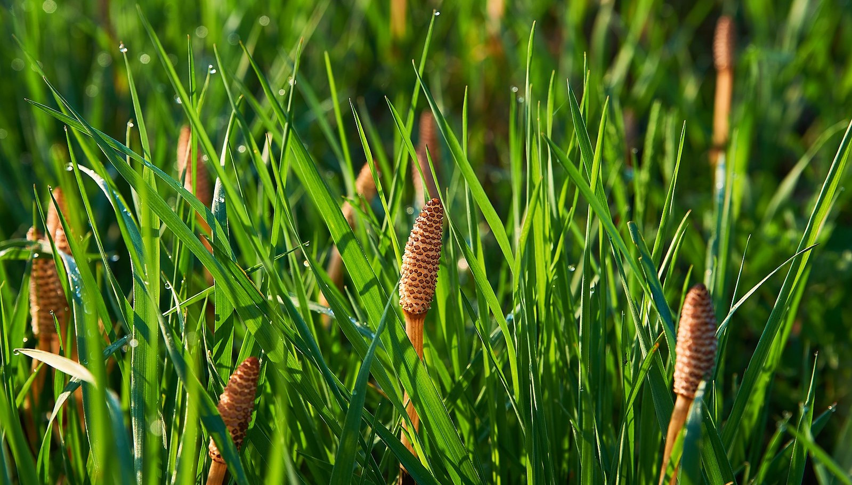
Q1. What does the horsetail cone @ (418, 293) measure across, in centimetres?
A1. 0.9 centimetres

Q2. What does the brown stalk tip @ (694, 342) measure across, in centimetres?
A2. 0.9 centimetres

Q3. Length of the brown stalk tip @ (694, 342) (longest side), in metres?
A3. 0.028 metres

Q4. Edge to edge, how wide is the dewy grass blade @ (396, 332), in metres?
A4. 0.008 metres

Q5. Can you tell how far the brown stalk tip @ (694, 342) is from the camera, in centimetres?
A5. 28.4 centimetres

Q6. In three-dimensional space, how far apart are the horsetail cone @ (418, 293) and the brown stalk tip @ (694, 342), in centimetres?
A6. 7.6 centimetres

